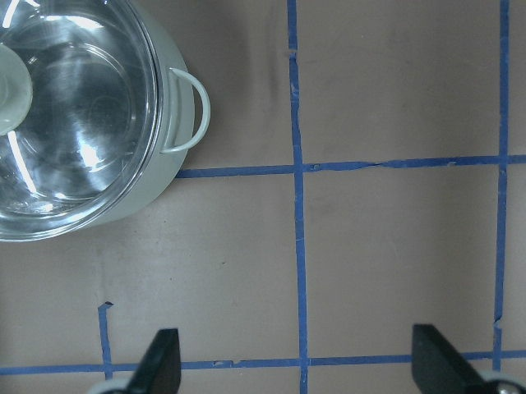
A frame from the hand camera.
Left or right: which way must the jaws travel to line up with the lid seen at 79,89?
Answer: left
Along the approach direction, how far is the lid seen at 79,89 past the fingertips?
Answer: about 25.4cm
